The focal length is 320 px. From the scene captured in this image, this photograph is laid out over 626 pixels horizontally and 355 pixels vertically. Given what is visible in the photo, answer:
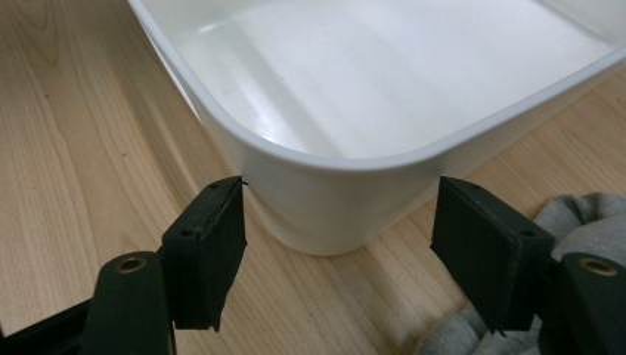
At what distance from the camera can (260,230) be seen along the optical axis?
0.154 m

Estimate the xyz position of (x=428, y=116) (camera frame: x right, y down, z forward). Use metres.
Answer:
(0.069, -0.036, 0.190)

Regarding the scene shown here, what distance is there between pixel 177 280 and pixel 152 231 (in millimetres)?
101

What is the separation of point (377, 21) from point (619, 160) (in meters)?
0.169

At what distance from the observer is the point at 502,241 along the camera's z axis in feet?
0.224

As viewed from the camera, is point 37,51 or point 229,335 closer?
point 229,335

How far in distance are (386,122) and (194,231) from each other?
0.474 ft

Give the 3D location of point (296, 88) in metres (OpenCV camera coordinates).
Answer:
(-0.010, -0.055, 0.199)

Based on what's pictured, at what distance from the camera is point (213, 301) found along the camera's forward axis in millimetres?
70

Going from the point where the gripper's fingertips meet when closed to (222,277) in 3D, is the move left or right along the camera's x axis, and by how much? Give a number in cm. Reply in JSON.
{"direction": "left", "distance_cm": 3.0}

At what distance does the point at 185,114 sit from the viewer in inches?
7.40

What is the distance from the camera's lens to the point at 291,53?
0.700 ft

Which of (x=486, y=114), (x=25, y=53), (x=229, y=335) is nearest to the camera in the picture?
(x=229, y=335)

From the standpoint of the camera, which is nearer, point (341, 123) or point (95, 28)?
point (341, 123)

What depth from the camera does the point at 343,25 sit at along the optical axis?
22.7cm

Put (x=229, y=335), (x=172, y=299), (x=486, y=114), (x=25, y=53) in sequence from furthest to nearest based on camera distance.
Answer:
(x=25, y=53) > (x=486, y=114) > (x=229, y=335) > (x=172, y=299)

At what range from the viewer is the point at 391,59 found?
8.34 inches

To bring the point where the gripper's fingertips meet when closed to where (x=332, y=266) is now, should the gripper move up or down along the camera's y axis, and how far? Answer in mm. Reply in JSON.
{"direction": "down", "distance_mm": 34}

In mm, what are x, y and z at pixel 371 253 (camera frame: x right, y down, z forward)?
(28, 36, 150)

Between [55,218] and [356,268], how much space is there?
148mm

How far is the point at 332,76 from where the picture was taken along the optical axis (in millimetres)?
204

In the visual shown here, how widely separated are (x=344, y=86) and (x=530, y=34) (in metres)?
0.144

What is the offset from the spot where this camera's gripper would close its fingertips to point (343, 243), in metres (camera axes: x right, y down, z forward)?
(0.004, 0.021, 0.020)

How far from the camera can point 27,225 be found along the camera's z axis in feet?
0.506

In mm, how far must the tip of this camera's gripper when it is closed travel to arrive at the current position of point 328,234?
14

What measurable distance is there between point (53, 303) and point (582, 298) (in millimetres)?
181
